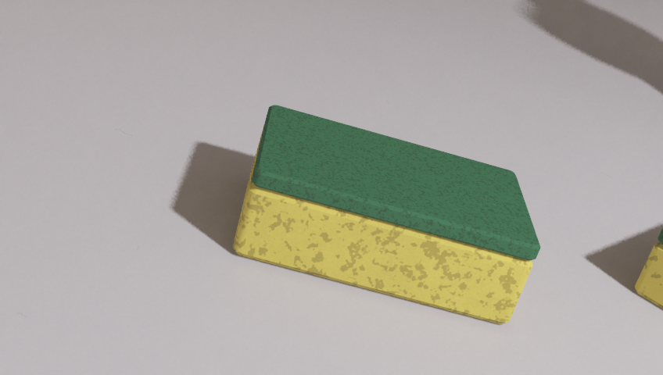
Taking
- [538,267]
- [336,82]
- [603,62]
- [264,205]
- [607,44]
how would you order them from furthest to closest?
[607,44], [603,62], [336,82], [538,267], [264,205]

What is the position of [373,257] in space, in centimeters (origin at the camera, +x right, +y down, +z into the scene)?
(1.4, 2.3, 33.4)

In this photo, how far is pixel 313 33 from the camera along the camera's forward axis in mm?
589

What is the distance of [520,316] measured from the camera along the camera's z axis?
35.5 cm

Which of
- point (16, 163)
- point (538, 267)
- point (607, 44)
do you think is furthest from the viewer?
point (607, 44)

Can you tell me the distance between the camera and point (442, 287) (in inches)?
13.31

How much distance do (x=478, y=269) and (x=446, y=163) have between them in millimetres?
53

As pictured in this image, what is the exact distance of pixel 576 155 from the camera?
528 millimetres

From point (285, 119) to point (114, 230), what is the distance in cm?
7.6

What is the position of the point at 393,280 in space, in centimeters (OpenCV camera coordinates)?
(2.0, 3.0, 33.7)

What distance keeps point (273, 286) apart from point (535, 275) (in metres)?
0.114

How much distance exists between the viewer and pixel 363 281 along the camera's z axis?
33.8 centimetres

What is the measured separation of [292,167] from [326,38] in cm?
26.8

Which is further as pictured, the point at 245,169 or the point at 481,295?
the point at 245,169

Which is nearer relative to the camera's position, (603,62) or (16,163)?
(16,163)

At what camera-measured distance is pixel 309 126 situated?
0.368m

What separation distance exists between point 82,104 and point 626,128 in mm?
331

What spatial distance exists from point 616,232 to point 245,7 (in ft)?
0.857

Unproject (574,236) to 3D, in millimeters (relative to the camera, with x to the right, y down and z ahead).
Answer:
(102, 21, 432)

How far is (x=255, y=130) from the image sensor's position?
1.430ft

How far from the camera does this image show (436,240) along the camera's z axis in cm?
33.2

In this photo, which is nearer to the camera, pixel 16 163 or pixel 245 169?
pixel 16 163

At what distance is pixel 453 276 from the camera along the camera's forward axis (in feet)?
1.103
